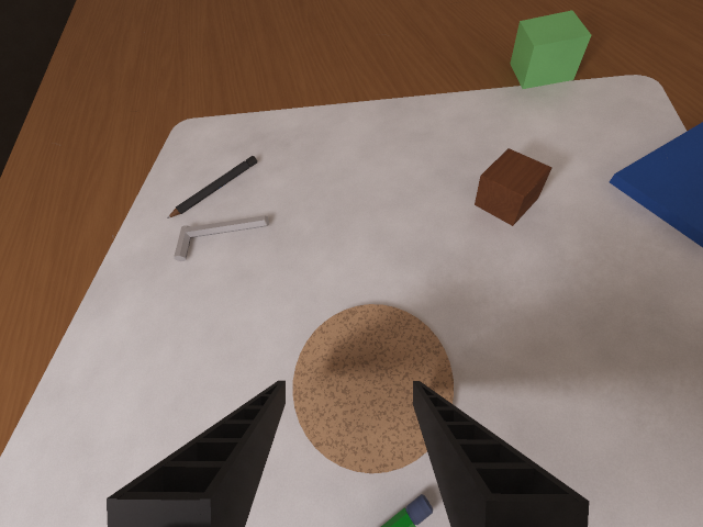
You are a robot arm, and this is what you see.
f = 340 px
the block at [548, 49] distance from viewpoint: 26.1 cm
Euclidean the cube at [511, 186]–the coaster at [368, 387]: 14.6 cm
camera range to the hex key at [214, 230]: 26.3 cm
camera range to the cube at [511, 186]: 20.5 cm
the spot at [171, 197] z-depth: 30.0 cm
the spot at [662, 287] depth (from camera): 18.9 cm
